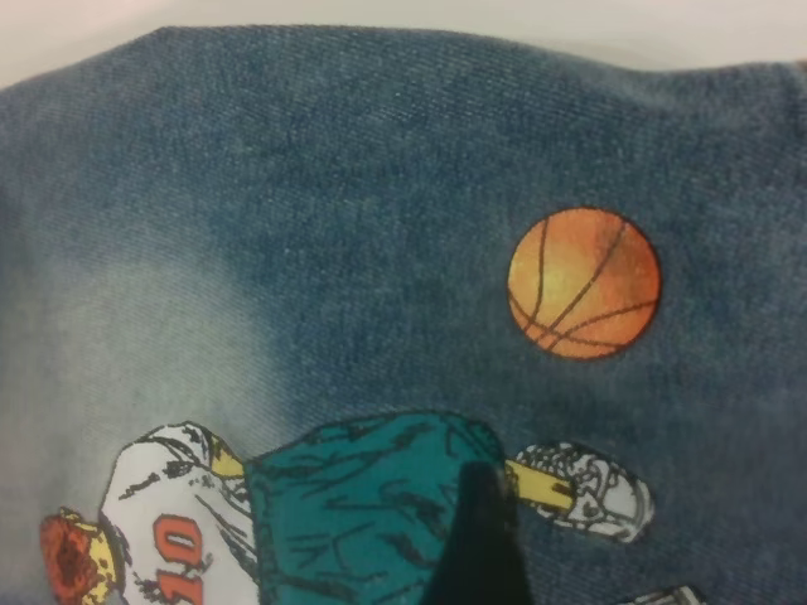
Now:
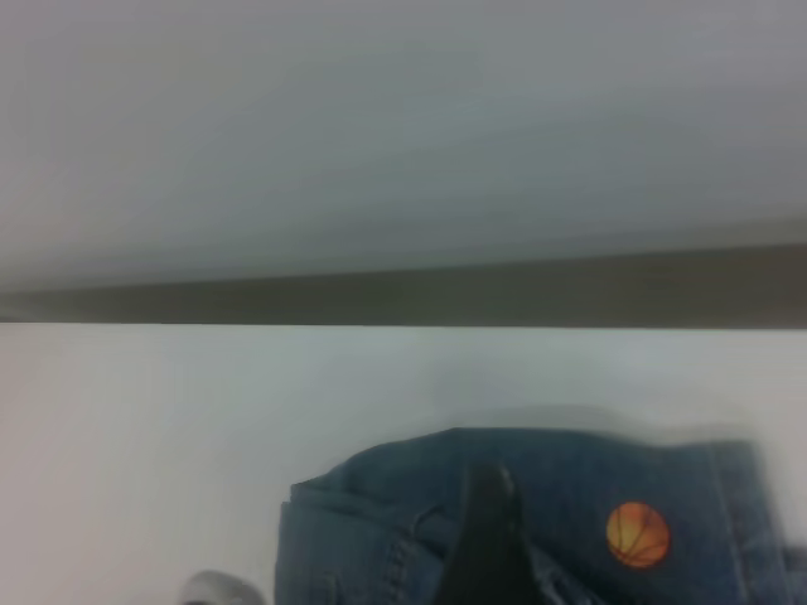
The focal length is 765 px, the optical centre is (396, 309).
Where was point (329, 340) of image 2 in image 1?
out of view
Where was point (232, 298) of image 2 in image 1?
out of view
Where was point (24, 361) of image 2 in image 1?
out of view
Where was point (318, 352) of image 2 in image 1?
out of view
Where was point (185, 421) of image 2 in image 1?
out of view
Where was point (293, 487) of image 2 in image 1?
out of view
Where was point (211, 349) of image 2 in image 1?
out of view
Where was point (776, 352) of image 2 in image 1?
out of view
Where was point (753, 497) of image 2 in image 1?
out of view
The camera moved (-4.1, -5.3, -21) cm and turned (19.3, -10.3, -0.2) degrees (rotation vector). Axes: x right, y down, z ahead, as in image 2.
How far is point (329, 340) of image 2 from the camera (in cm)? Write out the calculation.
Same point in image 1: out of view, so can't triangulate
Estimated depth ≈ 51.7 cm
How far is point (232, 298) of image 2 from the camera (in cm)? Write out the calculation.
Same point in image 1: out of view, so can't triangulate
Estimated depth ≈ 65.4 cm
